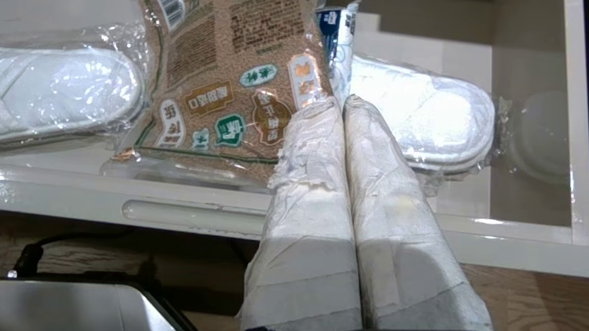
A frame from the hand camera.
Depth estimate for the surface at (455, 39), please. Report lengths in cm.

About 51.2 cm.

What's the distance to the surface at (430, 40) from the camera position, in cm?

About 51.3 cm.

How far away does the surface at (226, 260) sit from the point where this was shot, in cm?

About 85.3 cm.

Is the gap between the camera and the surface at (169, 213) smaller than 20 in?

Yes.

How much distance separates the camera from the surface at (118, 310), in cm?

About 59.1 cm.

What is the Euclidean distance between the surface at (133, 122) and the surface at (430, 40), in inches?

About 13.5 in.

